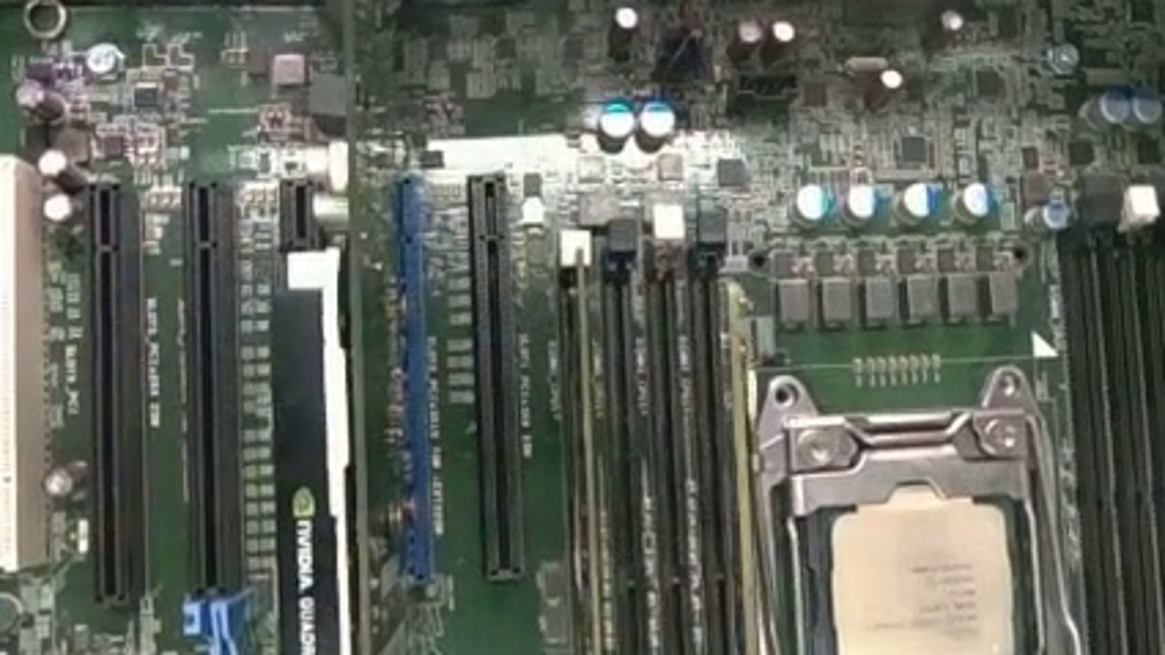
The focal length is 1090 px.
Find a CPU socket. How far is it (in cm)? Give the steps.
Position in the image: (922, 590)
Edges: (766, 590), (1067, 579)
Span in the image = √((1067 − 766)² + (590 − 579)²) = 301 px
Physical span ≈ 7.4 cm
Depth = focal length × physical span ÷ span in the image = 1090 × 7.4 ÷ 301 = 26.8 cm
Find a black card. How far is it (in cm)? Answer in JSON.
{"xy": [313, 508], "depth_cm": 17.5}
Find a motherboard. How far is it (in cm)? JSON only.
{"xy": [497, 67], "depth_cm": 25.5}
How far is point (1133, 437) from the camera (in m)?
0.27
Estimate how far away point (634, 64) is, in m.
0.26
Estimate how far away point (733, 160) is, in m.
0.26
